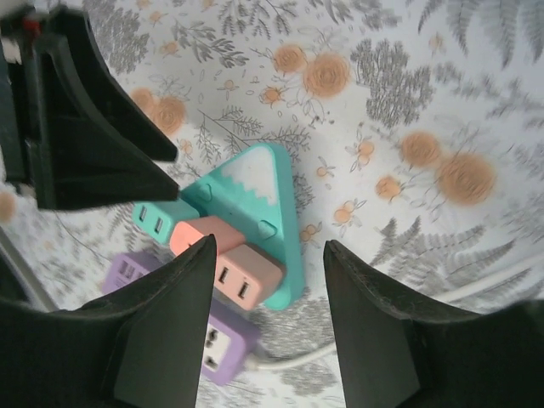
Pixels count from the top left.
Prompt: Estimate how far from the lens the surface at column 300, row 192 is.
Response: 302 mm

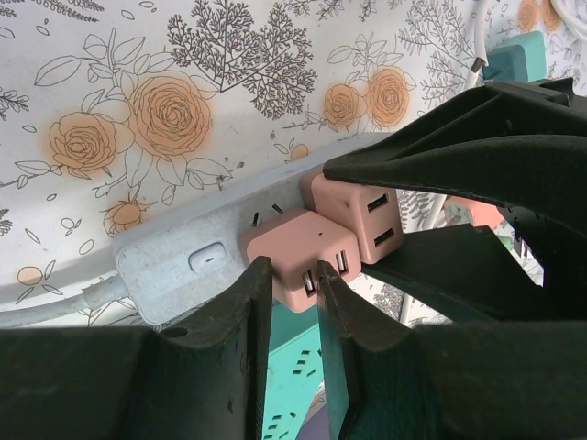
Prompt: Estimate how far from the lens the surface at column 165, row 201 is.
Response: 186 mm

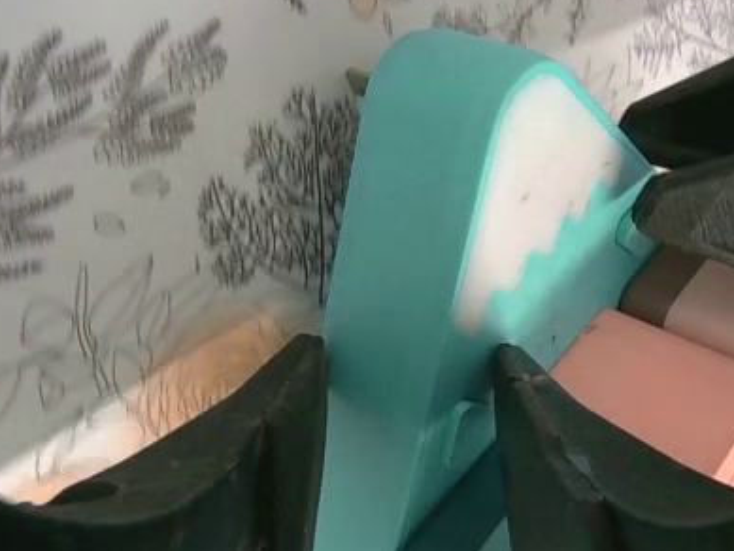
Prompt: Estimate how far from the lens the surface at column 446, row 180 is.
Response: 126 mm

